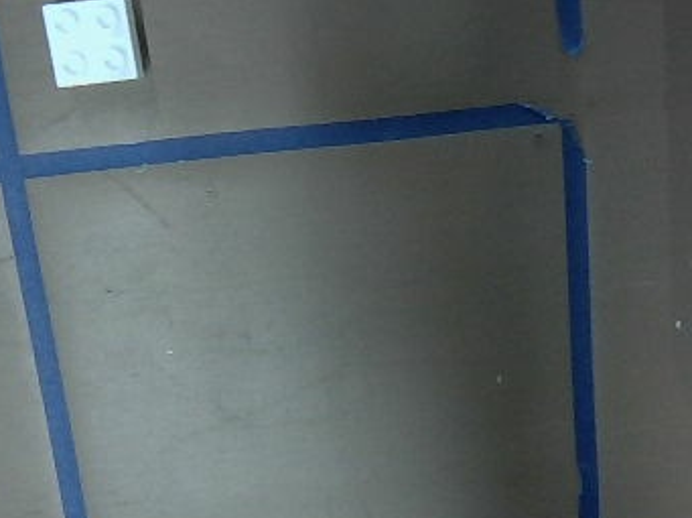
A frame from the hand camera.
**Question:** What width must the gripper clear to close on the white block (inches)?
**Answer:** 1.4 inches.

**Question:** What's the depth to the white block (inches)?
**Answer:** 14.5 inches.

